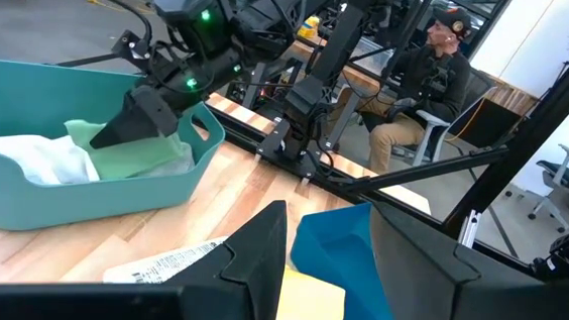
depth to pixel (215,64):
40.1 centimetres
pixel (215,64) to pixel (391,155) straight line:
191.1 centimetres
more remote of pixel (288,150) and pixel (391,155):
Pixel (391,155)
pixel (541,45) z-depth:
342.1 centimetres
